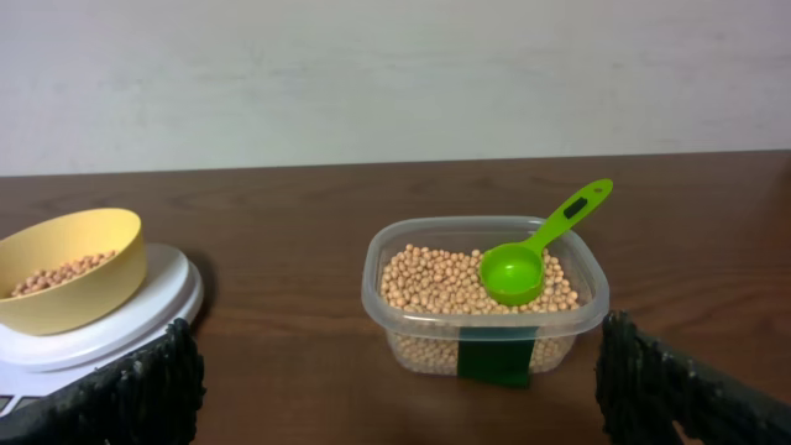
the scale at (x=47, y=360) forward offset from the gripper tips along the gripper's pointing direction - 13.5 cm
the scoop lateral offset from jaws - 8.6 cm right
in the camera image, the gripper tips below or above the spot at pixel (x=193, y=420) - above
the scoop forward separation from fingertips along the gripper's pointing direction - 18.0 cm
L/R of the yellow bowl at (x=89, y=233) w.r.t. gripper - left
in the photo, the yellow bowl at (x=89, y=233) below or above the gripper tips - above
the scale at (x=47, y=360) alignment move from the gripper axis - 23.8 cm left and 13.0 cm down
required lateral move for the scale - left
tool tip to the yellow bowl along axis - 24.0 cm
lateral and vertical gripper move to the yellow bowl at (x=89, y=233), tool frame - 26.8 cm left and 8.4 cm down
